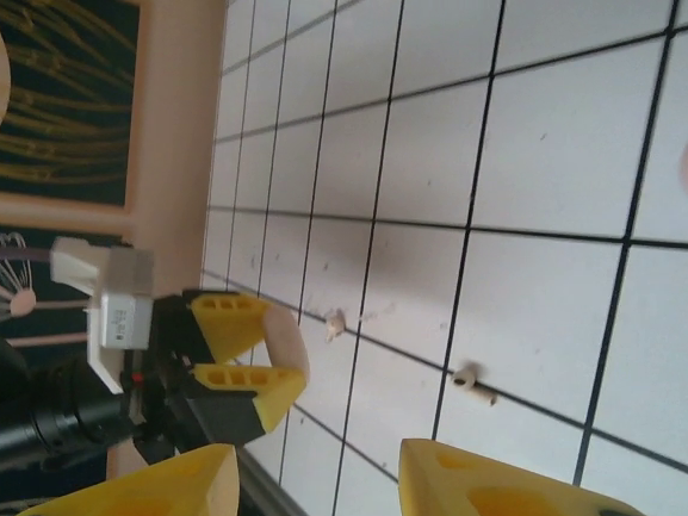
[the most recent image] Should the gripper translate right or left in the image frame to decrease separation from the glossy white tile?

right

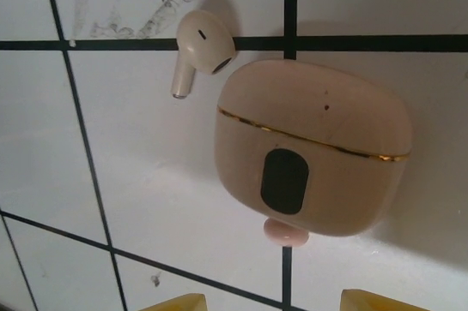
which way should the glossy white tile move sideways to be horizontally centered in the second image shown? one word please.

right

